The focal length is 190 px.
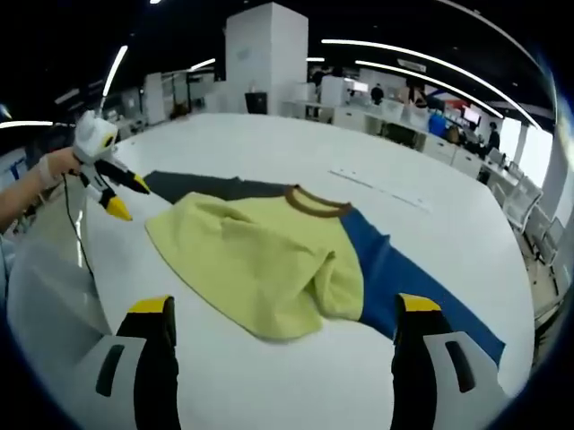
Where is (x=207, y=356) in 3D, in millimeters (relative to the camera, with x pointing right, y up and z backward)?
(-81, -150, -148)

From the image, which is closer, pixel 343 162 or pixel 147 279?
pixel 147 279

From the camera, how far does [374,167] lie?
0.53 metres

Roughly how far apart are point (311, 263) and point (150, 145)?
1.04m

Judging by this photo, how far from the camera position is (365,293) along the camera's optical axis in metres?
0.21

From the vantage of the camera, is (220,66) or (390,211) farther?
(220,66)

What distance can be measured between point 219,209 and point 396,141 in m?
3.11

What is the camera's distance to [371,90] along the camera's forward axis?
453.2 centimetres

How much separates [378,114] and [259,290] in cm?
247.6

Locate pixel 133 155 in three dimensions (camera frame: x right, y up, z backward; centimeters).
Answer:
(-75.0, 30.0, -69.3)

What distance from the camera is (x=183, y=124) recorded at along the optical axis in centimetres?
114.8

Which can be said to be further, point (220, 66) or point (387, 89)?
point (387, 89)

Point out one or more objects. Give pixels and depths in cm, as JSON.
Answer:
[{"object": "grey sleeve", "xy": [206, 185], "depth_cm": 41.9}, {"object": "blue sleeve", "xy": [404, 278], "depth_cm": 22.6}]

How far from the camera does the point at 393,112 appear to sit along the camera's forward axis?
1.70 metres

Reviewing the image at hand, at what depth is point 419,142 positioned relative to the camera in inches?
73.95

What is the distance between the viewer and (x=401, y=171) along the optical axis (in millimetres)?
529

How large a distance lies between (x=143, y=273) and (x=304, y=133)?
80.1cm

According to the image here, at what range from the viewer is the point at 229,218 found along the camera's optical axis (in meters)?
0.31
